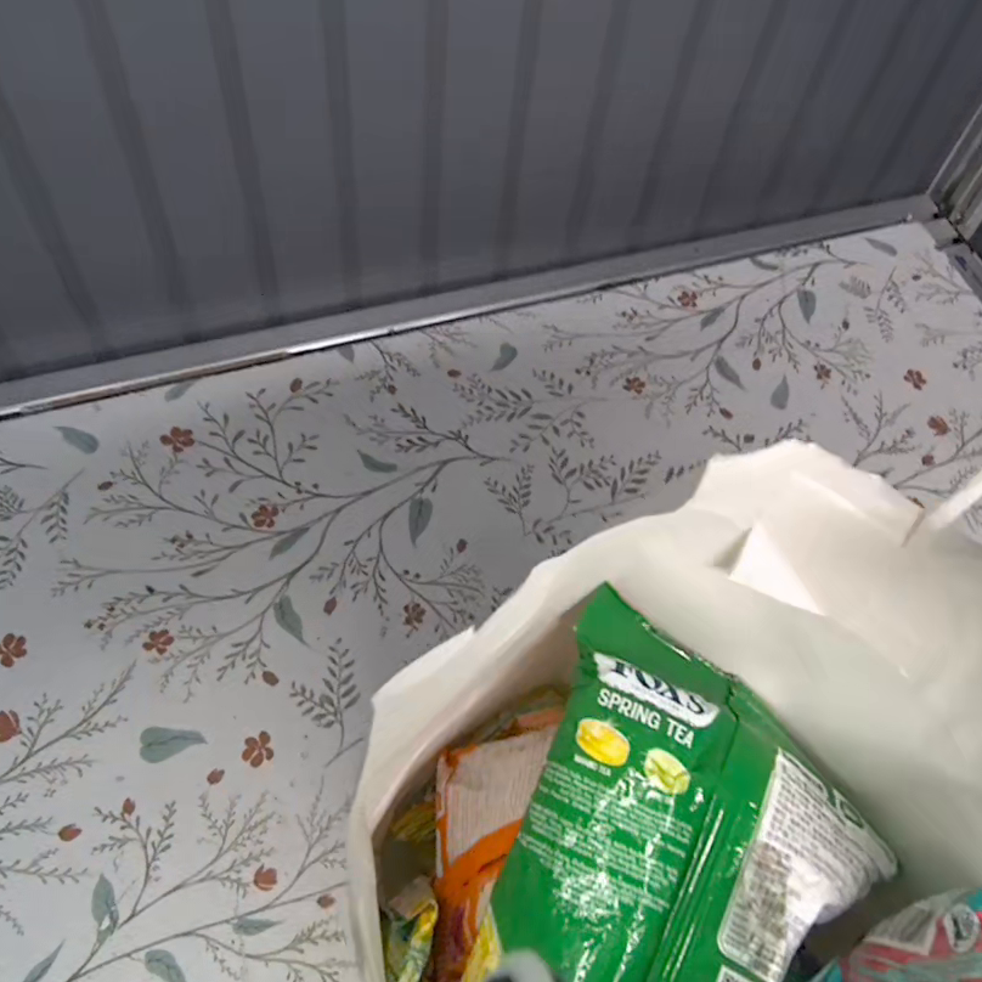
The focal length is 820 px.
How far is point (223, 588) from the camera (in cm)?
46.3
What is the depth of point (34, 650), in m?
0.43
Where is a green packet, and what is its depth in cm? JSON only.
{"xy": [596, 868], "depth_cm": 23.8}
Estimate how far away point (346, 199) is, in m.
0.52
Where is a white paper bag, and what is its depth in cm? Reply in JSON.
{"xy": [896, 644], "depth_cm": 23.9}
